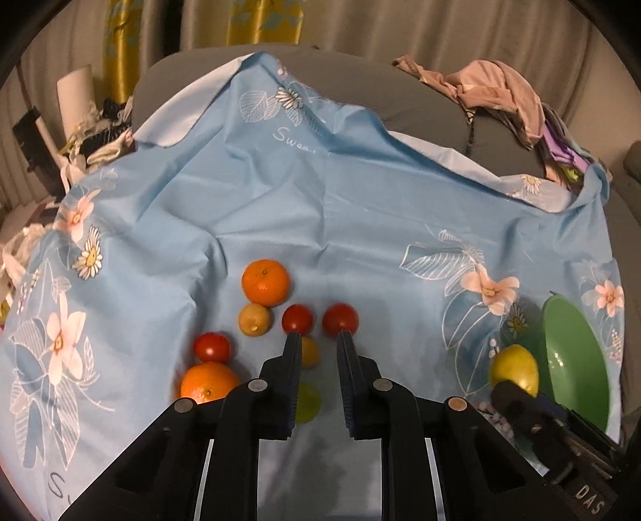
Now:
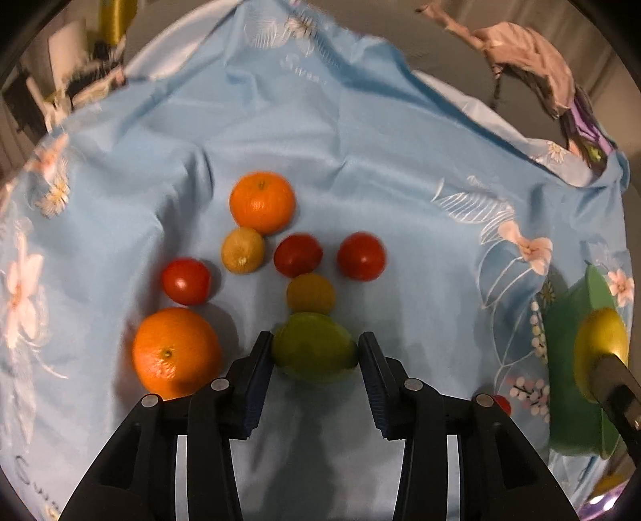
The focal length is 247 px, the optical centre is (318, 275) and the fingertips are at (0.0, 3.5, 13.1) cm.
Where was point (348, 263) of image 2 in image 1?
[330, 328]
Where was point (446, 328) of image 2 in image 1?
[411, 368]
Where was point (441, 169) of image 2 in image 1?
[412, 232]
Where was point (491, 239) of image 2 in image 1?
[454, 291]
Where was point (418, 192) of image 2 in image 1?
[387, 262]
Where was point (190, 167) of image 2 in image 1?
[209, 254]
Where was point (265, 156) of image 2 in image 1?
[265, 244]
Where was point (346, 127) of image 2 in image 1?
[330, 207]
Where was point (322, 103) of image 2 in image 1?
[310, 185]
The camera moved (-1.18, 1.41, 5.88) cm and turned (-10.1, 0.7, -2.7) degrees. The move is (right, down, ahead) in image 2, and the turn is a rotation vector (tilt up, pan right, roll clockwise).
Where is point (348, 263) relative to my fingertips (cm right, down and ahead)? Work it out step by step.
Same point in image 1: (330, 328)
Lens distortion: small
Corrected for the turn = (330, 328) rotated by (10.1, -0.7, 2.7) degrees = (325, 284)
Shift in x = 325 - 348 = -23 px
Pixels from centre = 325 - 318 = 7 px
Depth = (focal length · move right - pixels from centre · move ahead) / shift = (247 · (-1.18) - 7 · 5.88) / (-23) = (-291.46 - 41.16) / (-23) = -332.62 / (-23) = 14.5 cm
Right of the camera = (x - centre x) · depth / focal length = (348 - 318) · 14.5 / 247 = 1.8 cm
Down from the camera = (y - centre y) · depth / focal length = (263 - 275) · 14.5 / 247 = -0.7 cm
Offset = (right, down, depth) - fingertips = (1.8, -0.7, 14.5) - (0.0, 3.5, 13.1) = (1.8, -4.2, 1.4) cm
Between the fingers? no
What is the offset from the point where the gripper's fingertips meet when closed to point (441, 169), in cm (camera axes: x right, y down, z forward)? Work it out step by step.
Same point in image 1: (412, 232)
Lens distortion: too large to triangulate
Depth by eye ≈ 23.5 cm
Right of the camera ≈ 13.7 cm
Down from the camera ≈ -11.9 cm
Offset = (right, down, depth) - fingertips = (13.7, -11.9, 23.5) - (0.0, 3.5, 13.1) = (13.7, -15.4, 10.4) cm
Between the fingers? no
